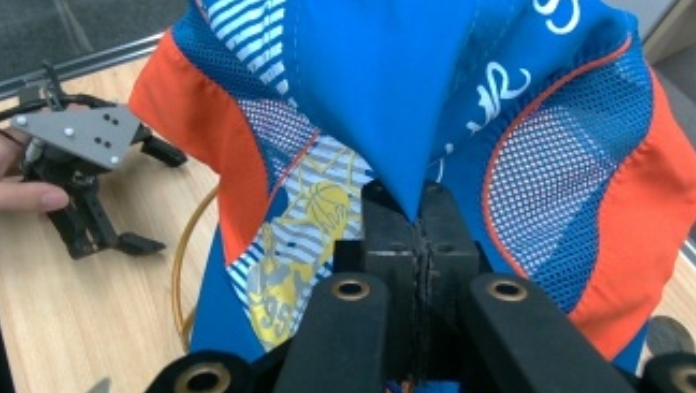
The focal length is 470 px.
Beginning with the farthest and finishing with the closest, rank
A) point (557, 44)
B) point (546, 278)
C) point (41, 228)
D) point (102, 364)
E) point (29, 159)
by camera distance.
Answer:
point (41, 228) > point (102, 364) > point (29, 159) > point (546, 278) > point (557, 44)

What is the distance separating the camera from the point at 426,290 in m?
0.081

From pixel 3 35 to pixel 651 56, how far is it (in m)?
1.960

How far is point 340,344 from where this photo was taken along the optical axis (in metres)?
0.059

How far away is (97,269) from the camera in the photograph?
426 mm

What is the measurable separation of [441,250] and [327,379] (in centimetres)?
3.6

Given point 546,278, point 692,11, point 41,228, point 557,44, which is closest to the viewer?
point 557,44

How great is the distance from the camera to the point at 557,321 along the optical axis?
0.206ft

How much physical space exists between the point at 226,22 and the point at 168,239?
1.207 feet

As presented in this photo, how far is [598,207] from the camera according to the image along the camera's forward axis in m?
0.129

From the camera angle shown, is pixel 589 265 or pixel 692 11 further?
pixel 692 11

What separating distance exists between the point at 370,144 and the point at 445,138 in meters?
0.025

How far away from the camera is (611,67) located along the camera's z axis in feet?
0.380

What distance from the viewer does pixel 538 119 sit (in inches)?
4.83

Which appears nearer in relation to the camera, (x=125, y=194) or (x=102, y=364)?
(x=102, y=364)

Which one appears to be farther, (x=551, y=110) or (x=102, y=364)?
(x=102, y=364)

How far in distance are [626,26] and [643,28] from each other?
1537 millimetres

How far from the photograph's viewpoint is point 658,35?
1.327m

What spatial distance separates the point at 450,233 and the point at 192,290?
380 millimetres

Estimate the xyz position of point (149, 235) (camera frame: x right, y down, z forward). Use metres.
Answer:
(-0.187, 0.036, 0.446)

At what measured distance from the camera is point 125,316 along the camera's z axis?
0.408 metres

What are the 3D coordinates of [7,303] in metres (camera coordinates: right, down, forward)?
(-0.290, 0.092, 0.407)

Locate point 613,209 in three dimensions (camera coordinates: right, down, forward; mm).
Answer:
(75, 4, 130)
